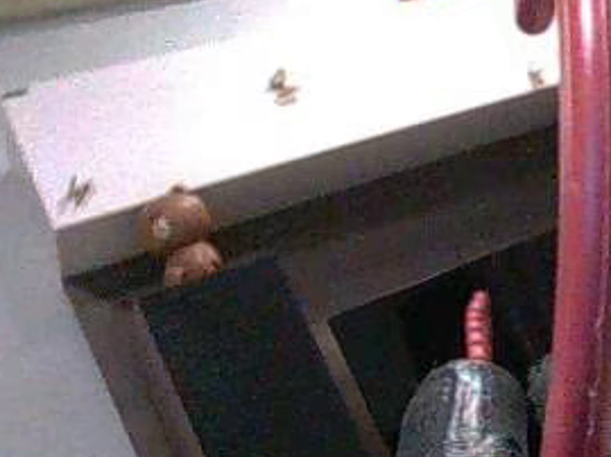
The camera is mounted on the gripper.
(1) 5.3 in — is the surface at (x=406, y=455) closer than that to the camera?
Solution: Yes.
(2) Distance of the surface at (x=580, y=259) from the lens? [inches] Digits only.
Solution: 2.4
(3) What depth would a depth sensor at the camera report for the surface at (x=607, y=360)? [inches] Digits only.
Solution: 2.4
